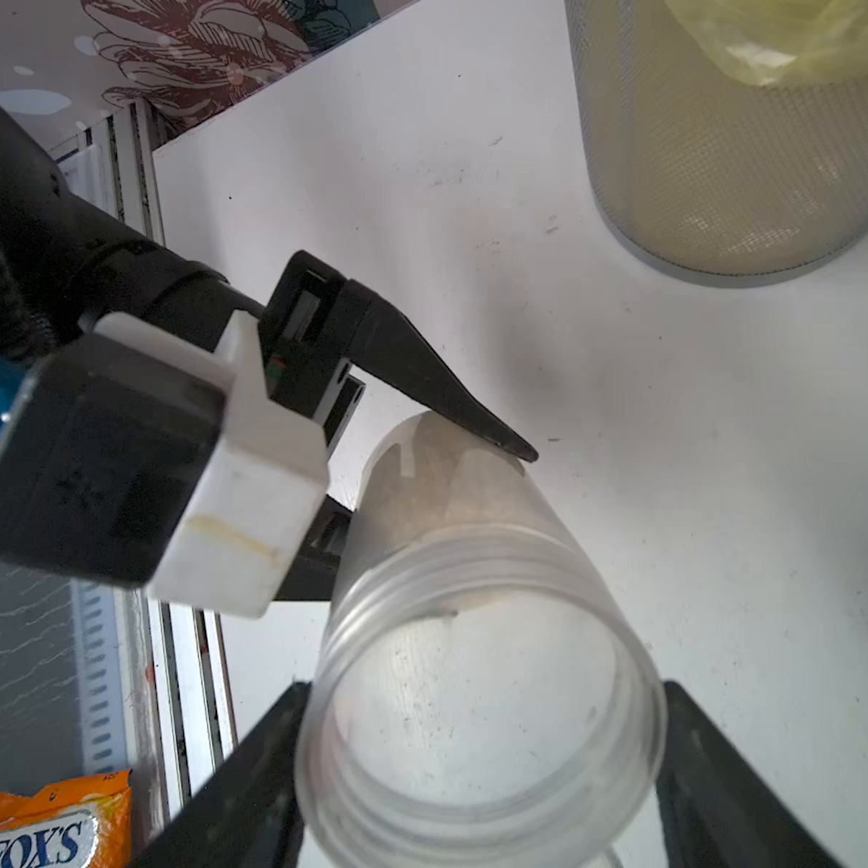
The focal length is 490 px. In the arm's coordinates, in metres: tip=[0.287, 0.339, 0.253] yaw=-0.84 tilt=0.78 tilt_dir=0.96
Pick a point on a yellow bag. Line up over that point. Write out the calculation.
Yellow bag: pixel (780, 43)
Spot straight below the gripper: (566, 620)
Error right in the picture ≈ 0.090 m
Error up in the picture ≈ 0.180 m
Picture right, in the arm's axes = (cos(yaw), sin(yaw)) = (cos(-0.84), sin(-0.84)) = (0.667, -0.745)
Picture up, in the arm's axes = (-sin(yaw), cos(yaw)) = (0.745, 0.667)
Move = error right × picture right + error up × picture up = 0.090 × (0.667, -0.745) + 0.180 × (0.745, 0.667) = (0.194, 0.053) m
Goal = tip + move = (0.287, 0.339) + (0.194, 0.053) = (0.481, 0.392) m
Distance to move = √(0.194² + 0.053²) = 0.201 m
Lined up to begin with (within 0.02 m)? 0.201 ≥ 0.02, so no
